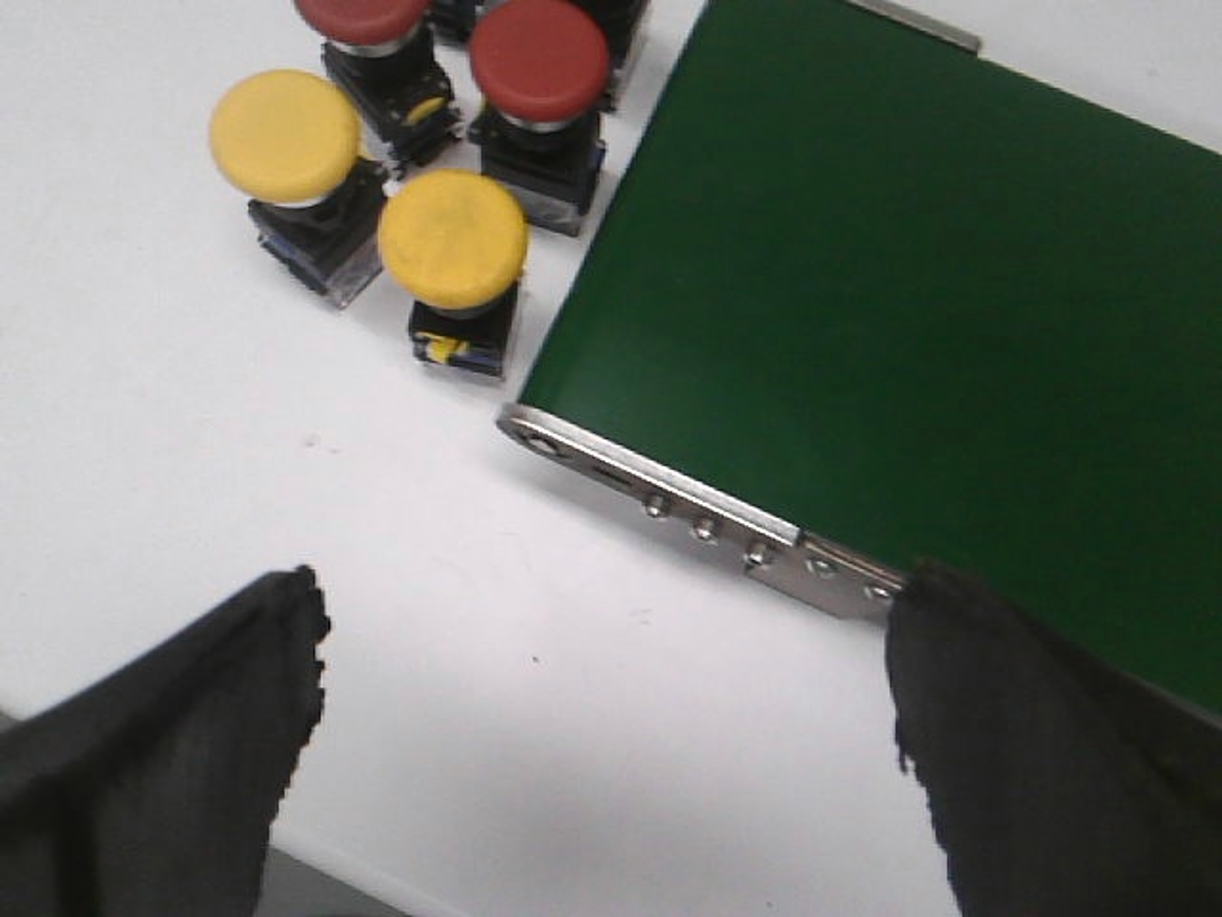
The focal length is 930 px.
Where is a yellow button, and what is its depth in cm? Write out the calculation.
Location: (287, 128)
Edge pixels: (210, 136), (358, 136)
Span in the image = 358 - 210 = 148 px
True span ≈ 3.7 cm
Distance from the camera = focal length · true span / span in the image = 930 · 3.7 / 148 = 23.2 cm
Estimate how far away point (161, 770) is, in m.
0.077
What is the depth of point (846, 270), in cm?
25.1
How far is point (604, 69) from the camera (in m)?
0.257
